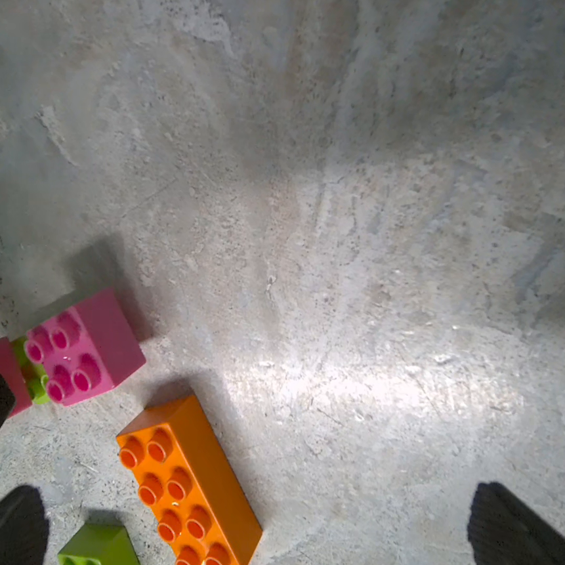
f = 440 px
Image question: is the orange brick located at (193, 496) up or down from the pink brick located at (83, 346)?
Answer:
Down.
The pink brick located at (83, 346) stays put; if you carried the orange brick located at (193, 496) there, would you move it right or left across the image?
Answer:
Left.
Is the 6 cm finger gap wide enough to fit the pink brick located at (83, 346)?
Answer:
Yes.
